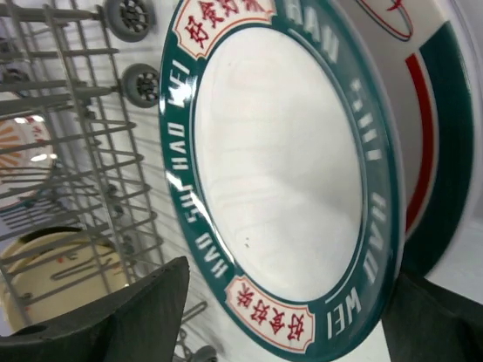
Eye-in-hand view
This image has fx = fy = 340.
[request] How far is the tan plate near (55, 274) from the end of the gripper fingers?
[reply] 0.391 m
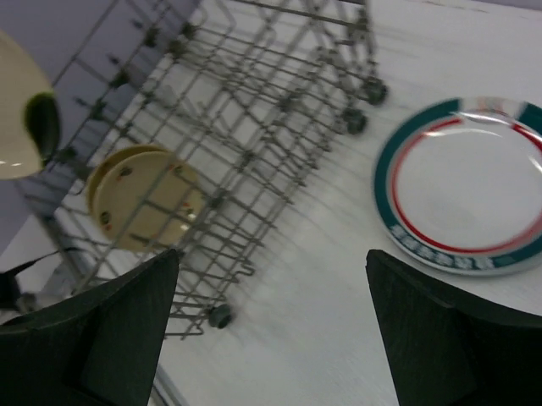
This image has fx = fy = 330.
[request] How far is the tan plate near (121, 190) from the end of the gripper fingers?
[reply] 0.352 m
